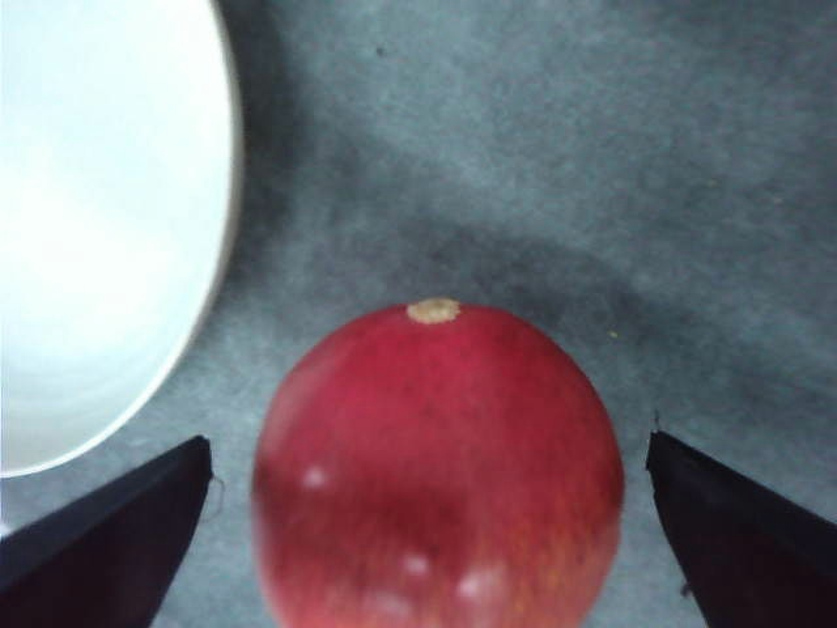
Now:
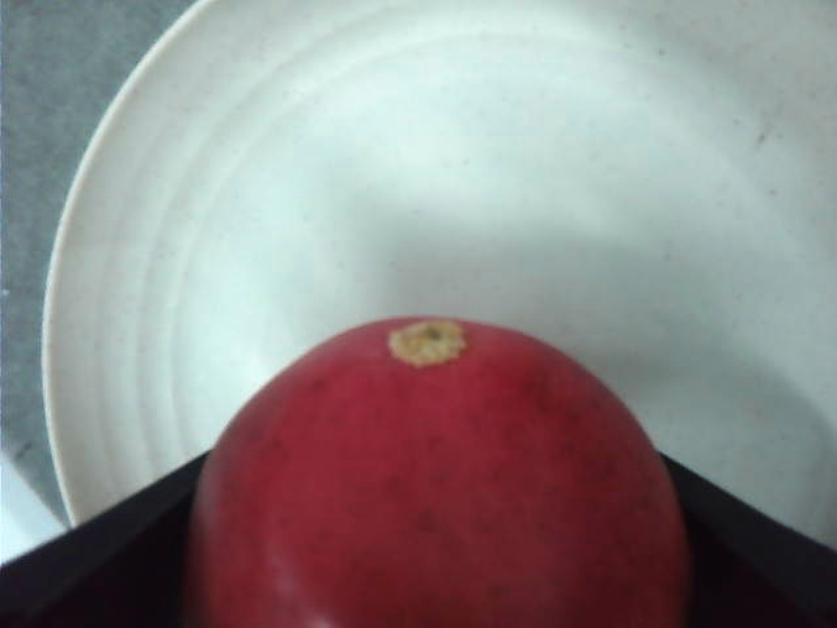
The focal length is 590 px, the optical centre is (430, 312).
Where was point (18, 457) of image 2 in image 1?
out of view
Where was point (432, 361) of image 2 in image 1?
moved
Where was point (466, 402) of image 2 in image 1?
moved
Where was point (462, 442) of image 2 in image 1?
moved
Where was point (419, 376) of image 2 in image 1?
moved
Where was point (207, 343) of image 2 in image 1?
out of view
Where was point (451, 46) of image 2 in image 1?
out of view
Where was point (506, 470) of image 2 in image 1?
moved
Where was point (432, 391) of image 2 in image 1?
moved
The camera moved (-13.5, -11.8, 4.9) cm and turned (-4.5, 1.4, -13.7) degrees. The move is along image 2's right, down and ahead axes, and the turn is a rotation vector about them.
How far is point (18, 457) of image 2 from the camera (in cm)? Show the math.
Same point in image 1: out of view, so can't triangulate
Depth by eye ≈ 18.5 cm
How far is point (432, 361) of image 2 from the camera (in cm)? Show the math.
Same point in image 1: it moved, so can't triangulate
Depth by eye ≈ 8.0 cm
